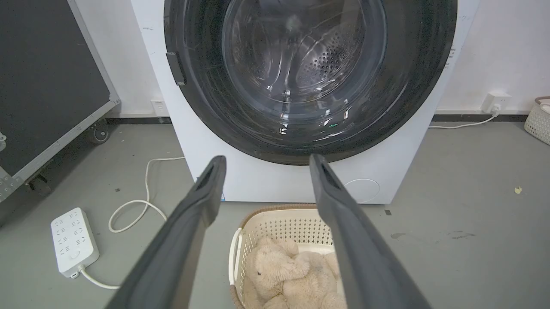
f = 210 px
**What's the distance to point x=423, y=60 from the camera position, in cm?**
35 centimeters

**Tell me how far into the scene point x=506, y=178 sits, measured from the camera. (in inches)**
29 inches

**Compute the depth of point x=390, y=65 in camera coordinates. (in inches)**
15 inches

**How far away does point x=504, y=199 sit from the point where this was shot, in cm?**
67 centimeters

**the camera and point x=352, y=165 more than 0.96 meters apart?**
No

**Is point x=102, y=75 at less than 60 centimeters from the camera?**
No

